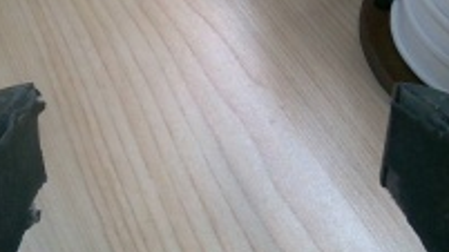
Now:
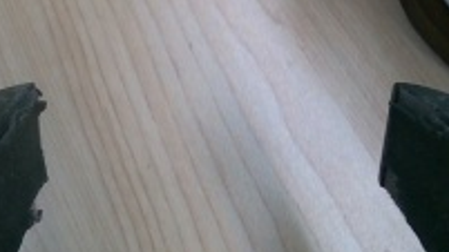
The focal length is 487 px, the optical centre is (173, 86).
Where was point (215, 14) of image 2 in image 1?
[203, 79]
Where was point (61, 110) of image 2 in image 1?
[66, 171]
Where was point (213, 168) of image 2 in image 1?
[206, 220]
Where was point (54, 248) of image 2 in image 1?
out of view
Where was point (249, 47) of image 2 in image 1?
[234, 108]
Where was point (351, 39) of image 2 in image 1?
[326, 97]
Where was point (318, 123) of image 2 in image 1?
[299, 175]
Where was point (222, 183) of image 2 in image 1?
[214, 234]
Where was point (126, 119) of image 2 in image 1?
[126, 178]
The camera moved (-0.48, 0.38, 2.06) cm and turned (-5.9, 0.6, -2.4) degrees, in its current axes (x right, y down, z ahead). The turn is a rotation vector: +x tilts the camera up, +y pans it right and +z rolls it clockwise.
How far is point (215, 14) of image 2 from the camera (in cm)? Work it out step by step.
Match in image 1: (203, 79)
Lens distortion: small
Without the rotation = (203, 79) rotated by (5.9, -0.6, 2.4) degrees = (199, 30)
Parallax in x = 199 - 215 = -16 px
Pixels from centre = 199 - 173 = 26 px
Depth = (focal length * move right - pixels from centre * move ahead) / parallax = (487 * (-0.48) - 26 * 2.06) / (-16) = (-233.76 - 53.56) / (-16) = -287.32 / (-16) = 18.0 cm
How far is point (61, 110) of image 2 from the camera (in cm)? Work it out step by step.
Match in image 1: (66, 171)
Lens distortion: small
Without the rotation = (66, 171) rotated by (5.9, -0.6, 2.4) degrees = (60, 116)
Parallax in y = 116 - 110 = 6 px, too small to triangulate
Estimated depth ≈ 17.8 cm
